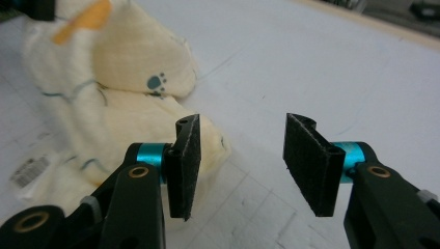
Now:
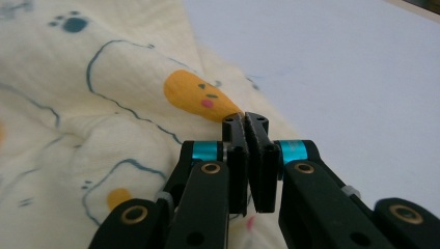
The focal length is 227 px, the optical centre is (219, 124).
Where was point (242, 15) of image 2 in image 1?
[302, 75]
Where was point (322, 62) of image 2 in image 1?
[382, 122]
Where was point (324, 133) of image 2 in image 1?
hidden
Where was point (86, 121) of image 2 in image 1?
hidden
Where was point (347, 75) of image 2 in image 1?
[410, 136]
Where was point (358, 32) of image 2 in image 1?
[421, 90]
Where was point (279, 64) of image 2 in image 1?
[339, 124]
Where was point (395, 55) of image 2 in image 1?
out of view
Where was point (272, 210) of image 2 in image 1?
on the gripper
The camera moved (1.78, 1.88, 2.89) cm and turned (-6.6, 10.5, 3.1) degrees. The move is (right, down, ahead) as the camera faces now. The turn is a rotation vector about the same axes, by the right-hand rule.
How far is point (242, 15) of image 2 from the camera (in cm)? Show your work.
Same point in image 1: (302, 75)
Lens distortion: small
Corrected for the turn = (302, 75) rotated by (6.6, -10.5, -3.1) degrees = (256, 47)
Disparity in y = 47 - 15 = 32 px
Pixels from centre = 47 - 124 = -77 px
Depth = (focal length × move down - pixels from centre × move ahead) / disparity = (227 × 1.88 - (-77) × 2.89) / 32 = (426.76 - (-222.53)) / 32 = 649.29 / 32 = 20.3 cm
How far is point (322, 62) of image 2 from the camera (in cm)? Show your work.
Same point in image 1: (382, 122)
Lens distortion: small
Corrected for the turn = (382, 122) rotated by (6.6, -10.5, -3.1) degrees = (326, 90)
Disparity in y = 90 - 62 = 28 px
Pixels from centre = 90 - 124 = -34 px
Depth = (focal length × move down - pixels from centre × move ahead) / disparity = (227 × 1.88 - (-34) × 2.89) / 28 = (426.76 - (-98.26)) / 28 = 525.02 / 28 = 18.8 cm
